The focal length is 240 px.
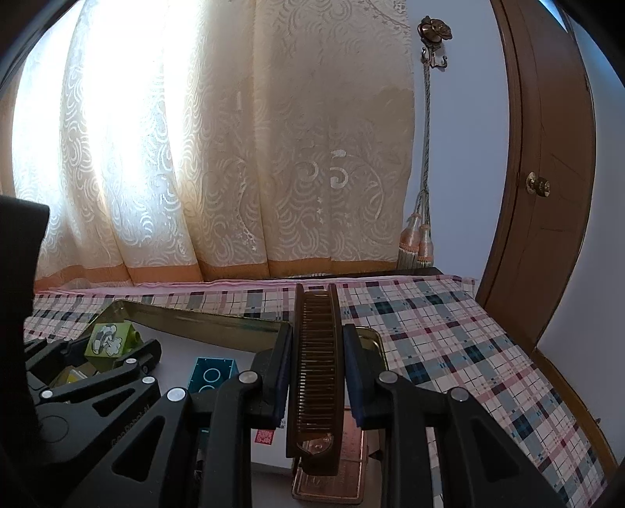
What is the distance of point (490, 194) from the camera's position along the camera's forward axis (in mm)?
417

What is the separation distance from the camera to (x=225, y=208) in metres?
0.294

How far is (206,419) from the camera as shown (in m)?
0.064

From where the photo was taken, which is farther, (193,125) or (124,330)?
(193,125)

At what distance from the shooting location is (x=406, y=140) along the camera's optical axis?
27.6 cm

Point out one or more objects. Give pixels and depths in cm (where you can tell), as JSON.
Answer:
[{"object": "plaid cloth", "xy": [449, 344], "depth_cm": 23.7}, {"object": "wooden door", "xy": [547, 176]}, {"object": "copper-coloured flat tin", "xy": [332, 481]}, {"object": "dark brown folding comb", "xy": [316, 367], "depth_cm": 10.1}]

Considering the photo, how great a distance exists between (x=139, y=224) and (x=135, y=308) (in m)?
0.135

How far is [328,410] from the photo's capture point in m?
0.088

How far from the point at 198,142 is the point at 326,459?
13.15 inches

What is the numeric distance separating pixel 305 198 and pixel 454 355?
26.3 cm

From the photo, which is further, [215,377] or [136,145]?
[136,145]

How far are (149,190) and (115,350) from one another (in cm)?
22.8

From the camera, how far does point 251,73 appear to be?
0.674 feet

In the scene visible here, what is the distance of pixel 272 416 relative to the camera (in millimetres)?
67

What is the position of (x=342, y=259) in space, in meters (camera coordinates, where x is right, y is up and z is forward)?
(0.042, 0.015, 0.367)

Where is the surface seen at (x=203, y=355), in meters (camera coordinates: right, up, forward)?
(-0.111, -0.085, 0.209)

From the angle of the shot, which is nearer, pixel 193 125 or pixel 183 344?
pixel 183 344

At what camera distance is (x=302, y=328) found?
116mm
